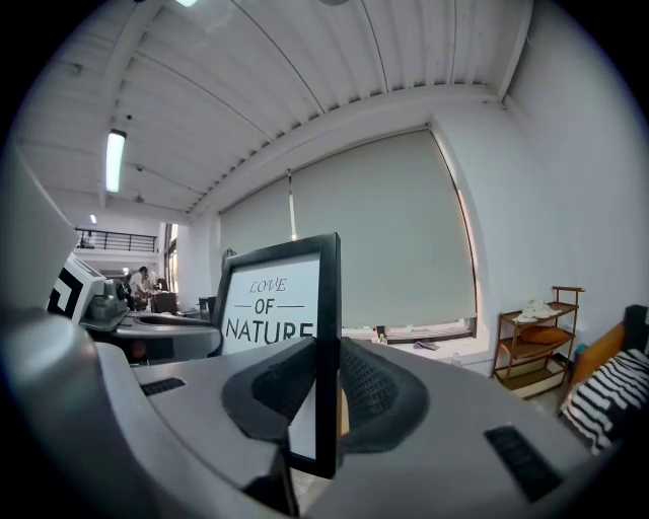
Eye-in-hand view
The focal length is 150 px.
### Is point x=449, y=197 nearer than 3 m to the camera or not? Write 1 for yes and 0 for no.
1

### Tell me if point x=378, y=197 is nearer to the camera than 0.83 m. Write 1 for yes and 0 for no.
0

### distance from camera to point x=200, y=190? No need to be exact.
2.5 m

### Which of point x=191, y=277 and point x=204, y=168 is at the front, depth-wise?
point x=204, y=168

